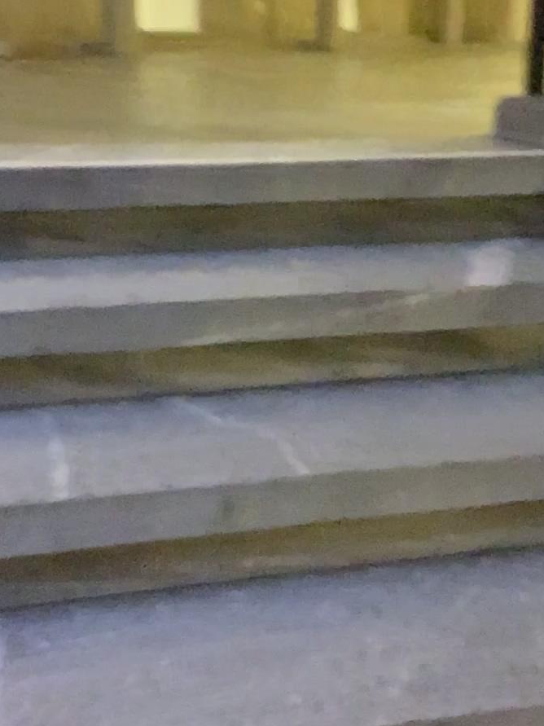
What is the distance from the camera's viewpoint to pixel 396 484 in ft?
5.45

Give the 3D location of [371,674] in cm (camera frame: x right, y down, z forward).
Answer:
(11, 34, 144)

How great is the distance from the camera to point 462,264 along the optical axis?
80.9 inches

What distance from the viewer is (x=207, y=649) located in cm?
149

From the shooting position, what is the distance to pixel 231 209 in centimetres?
218

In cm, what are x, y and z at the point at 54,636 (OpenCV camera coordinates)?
(-25, 31, 150)

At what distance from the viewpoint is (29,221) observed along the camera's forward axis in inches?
83.8

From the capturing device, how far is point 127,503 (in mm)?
1569

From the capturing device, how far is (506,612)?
5.18 feet

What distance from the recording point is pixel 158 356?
1893mm

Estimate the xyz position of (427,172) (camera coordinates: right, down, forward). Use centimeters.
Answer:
(27, -33, 226)

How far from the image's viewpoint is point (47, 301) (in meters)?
1.80
